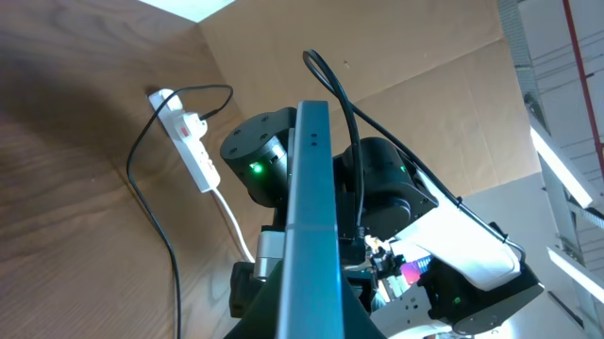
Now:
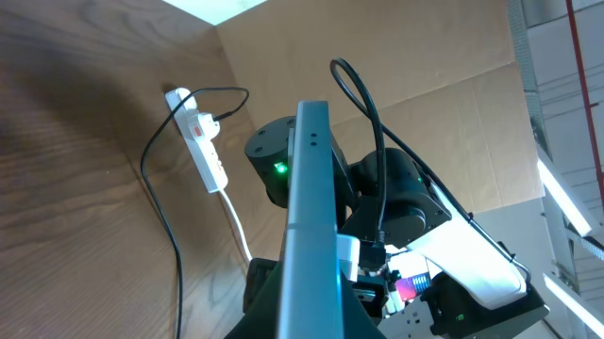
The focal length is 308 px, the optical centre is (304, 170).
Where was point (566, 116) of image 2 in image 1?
[562, 89]
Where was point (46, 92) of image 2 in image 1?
[20, 104]
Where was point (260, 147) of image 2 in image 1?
[235, 148]
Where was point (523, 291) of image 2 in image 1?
[517, 271]
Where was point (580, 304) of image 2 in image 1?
[585, 275]
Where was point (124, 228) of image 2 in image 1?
[114, 234]
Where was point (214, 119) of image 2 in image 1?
[200, 118]
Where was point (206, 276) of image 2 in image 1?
[204, 275]
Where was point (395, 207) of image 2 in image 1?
[378, 199]
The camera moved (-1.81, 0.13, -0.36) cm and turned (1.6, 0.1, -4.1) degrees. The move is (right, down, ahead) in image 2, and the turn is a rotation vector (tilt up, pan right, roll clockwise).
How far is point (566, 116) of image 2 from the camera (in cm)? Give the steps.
In image 1: (562, 89)
Lens distortion: small
With the camera's turn undone = (562, 89) rotated by (-1.6, -0.1, 4.1) degrees = (564, 117)
Shift in x = 564 − 566 = -2 px, too small to triangulate
Depth by eye ≈ 281.1 cm
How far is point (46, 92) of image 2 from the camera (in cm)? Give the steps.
In image 1: (20, 104)
Lens distortion: small
With the camera's turn undone = (20, 104) rotated by (-1.6, -0.1, 4.1) degrees = (26, 93)
Shift in x = 26 − 46 = -20 px
Pixels from centre = 26 − 304 = -278 px
Depth = (focal length × move right − pixels from centre × move ahead) / shift = (308 × (-1.81) − (-278) × (-0.36)) / (-20) = (-557.48 − 100.08) / (-20) = -657.56 / (-20) = 32.9 cm
